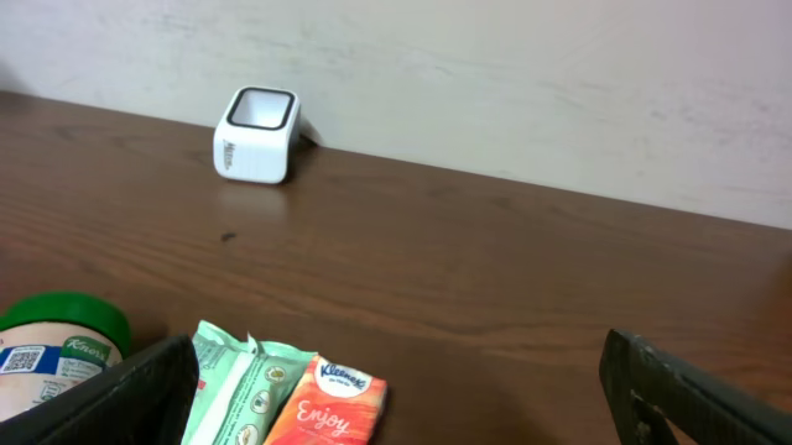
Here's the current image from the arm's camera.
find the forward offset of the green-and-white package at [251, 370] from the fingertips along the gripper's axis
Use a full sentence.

The axial distance from the jaws to the green-and-white package at [251, 370] is 10.5 cm.

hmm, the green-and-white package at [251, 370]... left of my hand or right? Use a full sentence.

Measured against the claw, the green-and-white package at [251, 370] lies left.

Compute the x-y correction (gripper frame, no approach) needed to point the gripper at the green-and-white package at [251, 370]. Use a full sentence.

The alignment correction needed for the green-and-white package at [251, 370] in the gripper's own frame is 8.3 cm left and 10.6 cm down.

